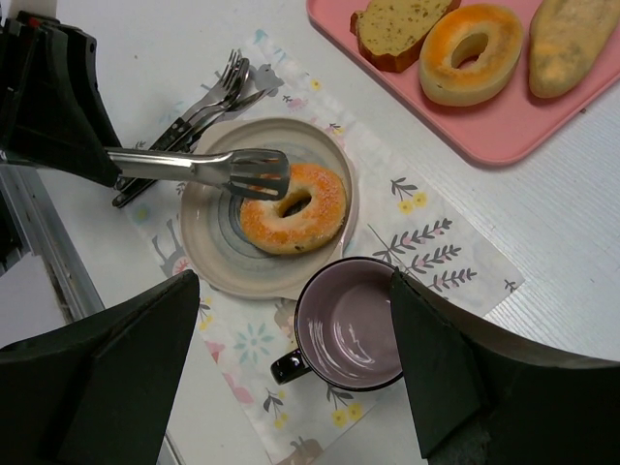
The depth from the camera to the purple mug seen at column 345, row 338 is 32.0 cm.
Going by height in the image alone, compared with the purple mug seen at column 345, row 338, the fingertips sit higher.
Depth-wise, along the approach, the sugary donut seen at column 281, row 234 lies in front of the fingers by 13.1 cm.
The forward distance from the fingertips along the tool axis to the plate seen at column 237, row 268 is 13.2 cm.
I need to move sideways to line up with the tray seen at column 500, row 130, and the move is 17.5 cm to the right.
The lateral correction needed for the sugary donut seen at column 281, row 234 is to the left.
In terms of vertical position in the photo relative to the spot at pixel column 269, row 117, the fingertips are further down.
